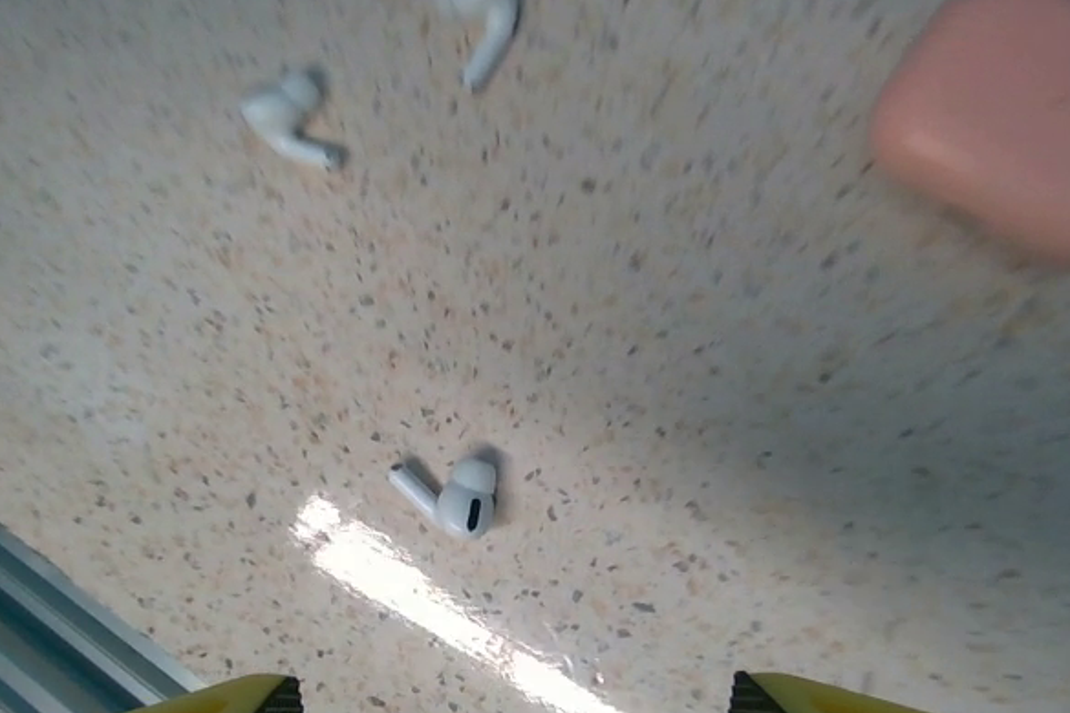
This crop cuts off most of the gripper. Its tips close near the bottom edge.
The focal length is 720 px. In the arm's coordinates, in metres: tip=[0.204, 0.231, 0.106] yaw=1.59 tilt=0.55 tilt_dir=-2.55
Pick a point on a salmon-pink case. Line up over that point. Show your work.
Salmon-pink case: at (995, 108)
Going straight down, the gripper lands at: (633, 575)
Error right in the image ≈ 0.076 m
Error up in the image ≈ 0.100 m
Image right, in the arm's axes = (cos(yaw), sin(yaw)) = (cos(1.59), sin(1.59)) = (-0.019, 1.000)
Image up, in the arm's axes = (-sin(yaw), cos(yaw)) = (-1.000, -0.019)
Move = error right · image right + error up · image up = 0.076 · (-0.019, 1.000) + 0.100 · (-1.000, -0.019) = (-0.101, 0.074) m
New position = tip + move = (0.204, 0.231) + (-0.101, 0.074) = (0.103, 0.305) m
Length of the move = √((-0.101)² + 0.074²) = 0.125 m
Lined up before moving (within 0.02 m)? 0.125 ≥ 0.02, so no
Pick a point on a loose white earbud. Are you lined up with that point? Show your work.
Loose white earbud: at (456, 494)
Going straight down, the gripper lands at: (633, 575)
Error right in the image ≈ -0.045 m
Error up in the image ≈ 0.022 m
Image right, in the arm's axes = (cos(yaw), sin(yaw)) = (cos(1.59), sin(1.59)) = (-0.019, 1.000)
Image up, in the arm's axes = (-sin(yaw), cos(yaw)) = (-1.000, -0.019)
Move = error right · image right + error up · image up = -0.045 · (-0.019, 1.000) + 0.022 · (-1.000, -0.019) = (-0.021, -0.045) m
New position = tip + move = (0.204, 0.231) + (-0.021, -0.045) = (0.183, 0.186) m
Length of the move = √((-0.021)² + (-0.045)²) = 0.050 m
Lined up (within 0.02 m)? 0.050 ≥ 0.02, so no
